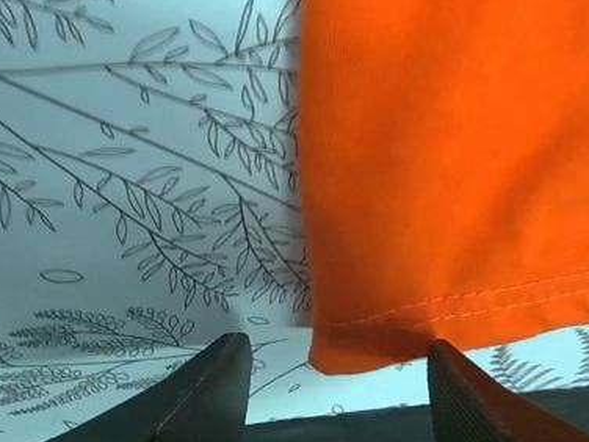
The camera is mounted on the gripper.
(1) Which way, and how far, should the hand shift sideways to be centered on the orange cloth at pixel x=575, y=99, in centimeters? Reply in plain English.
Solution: That's 4.9 cm right.
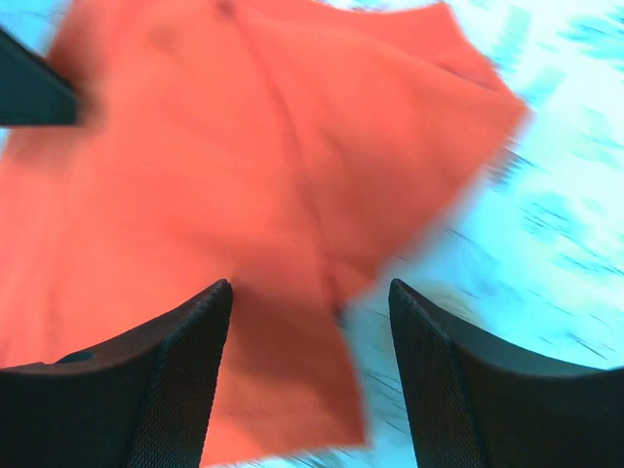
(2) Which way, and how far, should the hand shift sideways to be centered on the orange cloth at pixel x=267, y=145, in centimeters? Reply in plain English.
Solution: That's 1.8 cm left.
